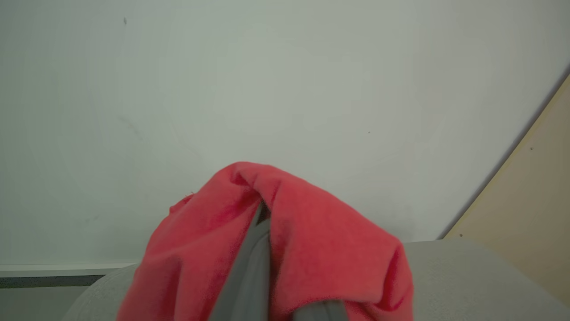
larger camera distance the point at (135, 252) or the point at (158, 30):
the point at (135, 252)
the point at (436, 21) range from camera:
42.9 cm
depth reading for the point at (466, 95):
55.4 cm
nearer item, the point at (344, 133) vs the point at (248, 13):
the point at (248, 13)
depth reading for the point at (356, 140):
52.3 cm
